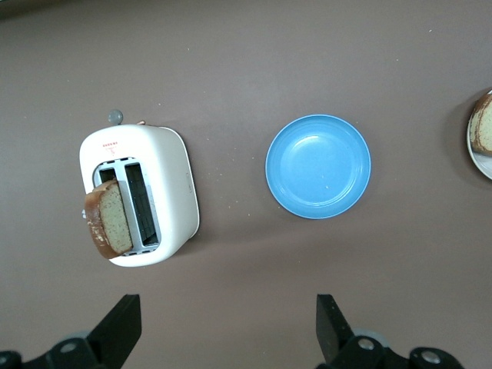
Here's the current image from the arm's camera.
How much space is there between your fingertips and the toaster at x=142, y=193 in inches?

15 in.

